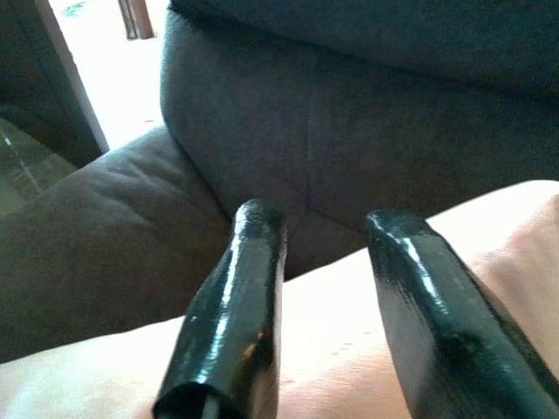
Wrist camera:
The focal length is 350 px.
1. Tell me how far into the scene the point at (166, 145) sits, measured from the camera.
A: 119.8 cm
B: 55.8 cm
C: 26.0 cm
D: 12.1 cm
B
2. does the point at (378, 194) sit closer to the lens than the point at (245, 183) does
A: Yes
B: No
A
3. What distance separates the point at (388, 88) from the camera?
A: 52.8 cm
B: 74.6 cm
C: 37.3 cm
C
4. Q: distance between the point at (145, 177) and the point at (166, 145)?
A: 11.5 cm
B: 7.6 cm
B
